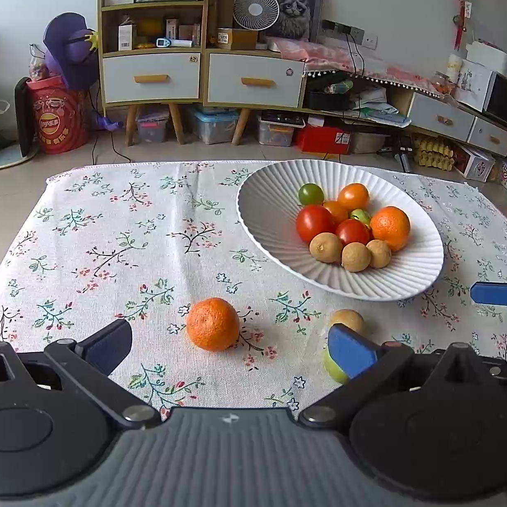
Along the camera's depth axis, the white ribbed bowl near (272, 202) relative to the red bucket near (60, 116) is closer.
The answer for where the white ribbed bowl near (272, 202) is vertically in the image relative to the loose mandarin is up.
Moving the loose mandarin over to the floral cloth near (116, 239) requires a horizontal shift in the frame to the left.
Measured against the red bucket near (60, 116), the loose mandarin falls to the right in the image.
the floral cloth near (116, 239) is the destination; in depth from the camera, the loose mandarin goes farther
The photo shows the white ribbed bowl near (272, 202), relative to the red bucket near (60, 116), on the right.
